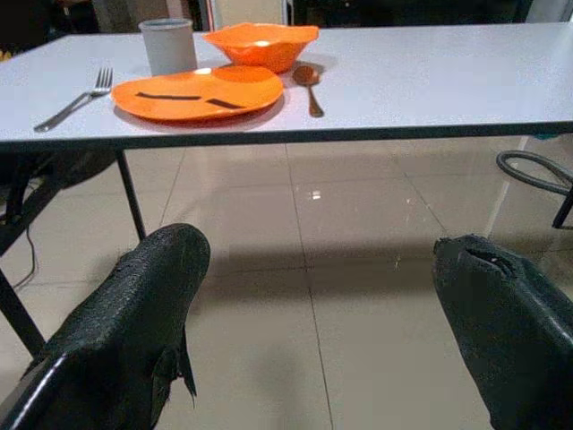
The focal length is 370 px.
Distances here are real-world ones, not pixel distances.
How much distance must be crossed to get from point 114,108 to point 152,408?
471 mm

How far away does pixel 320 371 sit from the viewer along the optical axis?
0.874 metres

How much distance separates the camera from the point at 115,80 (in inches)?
21.75

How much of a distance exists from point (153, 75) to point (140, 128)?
19.1 centimetres

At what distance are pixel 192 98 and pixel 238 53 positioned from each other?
0.384ft

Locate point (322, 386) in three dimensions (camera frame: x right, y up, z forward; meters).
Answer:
(0.077, -0.395, 0.848)

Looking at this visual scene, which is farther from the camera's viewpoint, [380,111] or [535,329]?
[380,111]

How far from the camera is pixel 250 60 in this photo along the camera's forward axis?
1.787ft

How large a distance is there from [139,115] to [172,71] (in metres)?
0.166

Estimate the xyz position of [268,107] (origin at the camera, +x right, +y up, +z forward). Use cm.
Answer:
(-2.7, 13.6, 46.3)

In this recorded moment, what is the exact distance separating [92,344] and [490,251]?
7.9 cm

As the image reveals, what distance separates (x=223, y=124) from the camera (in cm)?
41.7

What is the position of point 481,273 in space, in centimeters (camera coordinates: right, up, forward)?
(4.1, -1.2, 7.9)

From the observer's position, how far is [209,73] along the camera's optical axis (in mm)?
552

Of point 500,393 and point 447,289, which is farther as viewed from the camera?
point 447,289

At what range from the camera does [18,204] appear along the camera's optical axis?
63.1cm

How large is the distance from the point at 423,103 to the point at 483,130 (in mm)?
85

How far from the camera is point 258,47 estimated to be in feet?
1.712

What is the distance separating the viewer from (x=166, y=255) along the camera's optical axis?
0.079 m

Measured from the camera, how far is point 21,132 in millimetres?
408

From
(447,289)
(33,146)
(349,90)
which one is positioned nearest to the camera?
(447,289)

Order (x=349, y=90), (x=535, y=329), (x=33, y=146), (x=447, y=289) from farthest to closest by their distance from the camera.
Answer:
(x=349, y=90)
(x=33, y=146)
(x=447, y=289)
(x=535, y=329)

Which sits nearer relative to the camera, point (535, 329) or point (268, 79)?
point (535, 329)
